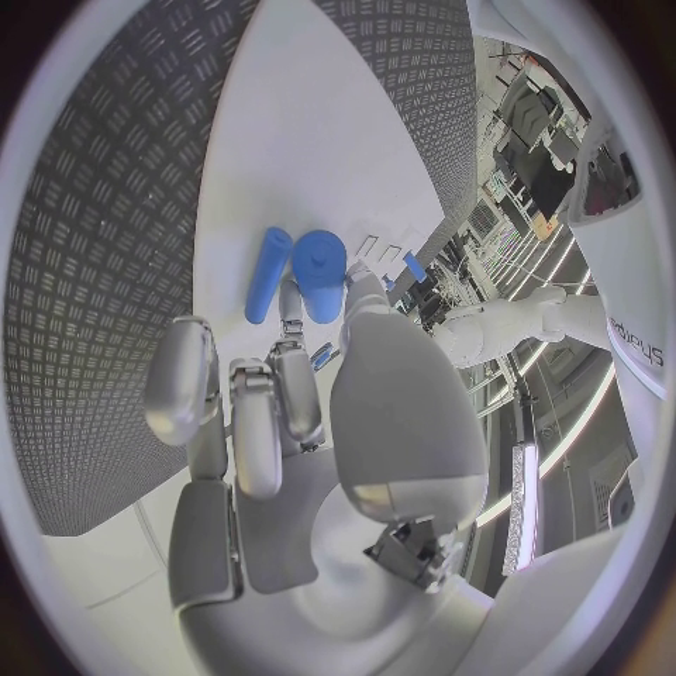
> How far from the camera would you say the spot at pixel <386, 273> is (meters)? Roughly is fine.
Looks like 0.28 meters.
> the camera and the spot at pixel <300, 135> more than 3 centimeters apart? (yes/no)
yes
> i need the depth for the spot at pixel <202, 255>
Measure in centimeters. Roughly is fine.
About 7 centimeters.
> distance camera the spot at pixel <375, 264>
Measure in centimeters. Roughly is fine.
The spot at pixel <375, 264> sits about 21 centimeters away.
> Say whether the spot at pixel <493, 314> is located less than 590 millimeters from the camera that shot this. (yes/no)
yes
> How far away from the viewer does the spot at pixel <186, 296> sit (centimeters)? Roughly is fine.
Looks like 9 centimeters.
